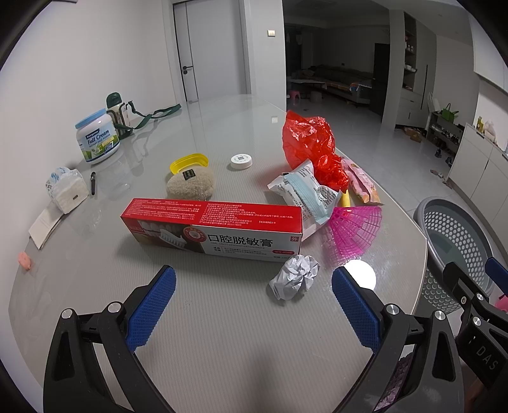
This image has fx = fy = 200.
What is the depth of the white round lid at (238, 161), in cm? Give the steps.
Actual size ≈ 3.8 cm
Edges: (231, 161), (252, 161)
Size in the image = 252 − 231 = 21 px
Distance from the camera = focal length × actual size ÷ size in the image = 200 × 3.8 ÷ 21 = 36.2 cm
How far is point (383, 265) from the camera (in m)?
0.192
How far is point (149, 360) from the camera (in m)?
0.130
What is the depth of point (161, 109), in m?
0.818
